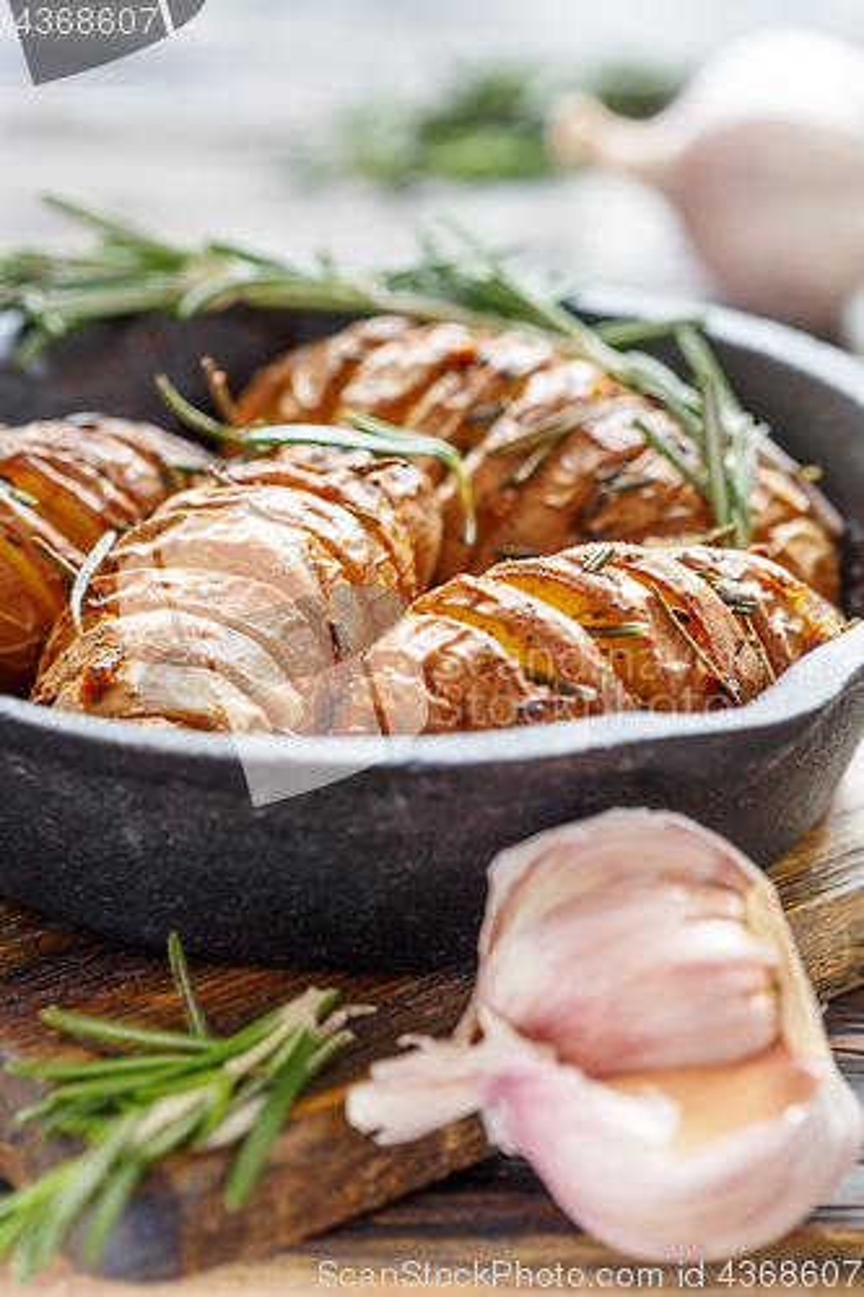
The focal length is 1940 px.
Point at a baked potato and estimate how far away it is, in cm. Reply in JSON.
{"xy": [530, 442], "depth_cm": 29.1}
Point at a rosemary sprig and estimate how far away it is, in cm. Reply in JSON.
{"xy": [333, 437], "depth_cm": 25.7}
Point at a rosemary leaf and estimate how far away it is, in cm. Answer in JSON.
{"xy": [268, 1124], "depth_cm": 20.8}
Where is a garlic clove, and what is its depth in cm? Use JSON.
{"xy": [681, 1147], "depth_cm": 19.5}
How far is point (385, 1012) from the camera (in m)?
0.230
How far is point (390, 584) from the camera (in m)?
0.256
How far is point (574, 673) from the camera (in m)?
0.224
